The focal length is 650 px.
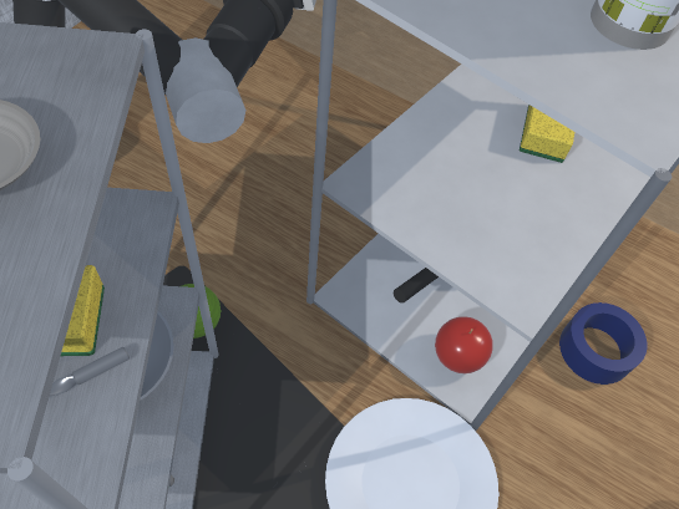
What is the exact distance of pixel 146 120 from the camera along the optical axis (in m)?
1.169

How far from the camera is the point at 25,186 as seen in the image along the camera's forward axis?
39.3 cm

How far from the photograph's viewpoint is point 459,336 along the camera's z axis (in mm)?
879

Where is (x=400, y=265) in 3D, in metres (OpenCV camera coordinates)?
(0.097, 0.018, 1.025)

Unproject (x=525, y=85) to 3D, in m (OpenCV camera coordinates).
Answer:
(0.139, -0.126, 0.488)

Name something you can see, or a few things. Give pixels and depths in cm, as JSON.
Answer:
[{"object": "plate", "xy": [411, 487], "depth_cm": 83.5}]

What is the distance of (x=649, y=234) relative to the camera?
3.631 ft

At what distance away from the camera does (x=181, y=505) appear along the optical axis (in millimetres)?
797

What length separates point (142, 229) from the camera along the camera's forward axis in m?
0.596

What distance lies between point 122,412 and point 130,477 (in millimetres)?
180

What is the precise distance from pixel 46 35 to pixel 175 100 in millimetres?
228

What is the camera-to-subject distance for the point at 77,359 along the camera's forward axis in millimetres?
522

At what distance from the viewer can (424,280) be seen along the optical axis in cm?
87.4
